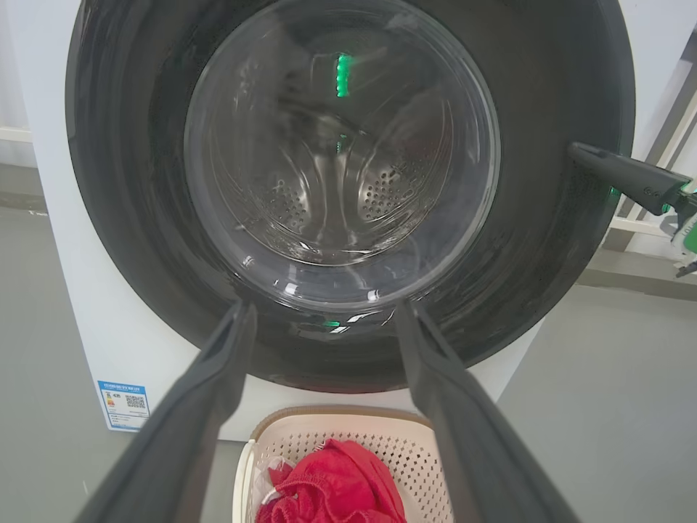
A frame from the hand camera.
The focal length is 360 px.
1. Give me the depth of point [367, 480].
Maybe 448 mm.
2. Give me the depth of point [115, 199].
Maybe 306 mm.
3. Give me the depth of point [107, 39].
Maybe 242 mm.
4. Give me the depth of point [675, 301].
Maybe 1306 mm.
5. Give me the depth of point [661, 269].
Maybe 1402 mm.
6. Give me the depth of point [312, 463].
Maybe 444 mm.
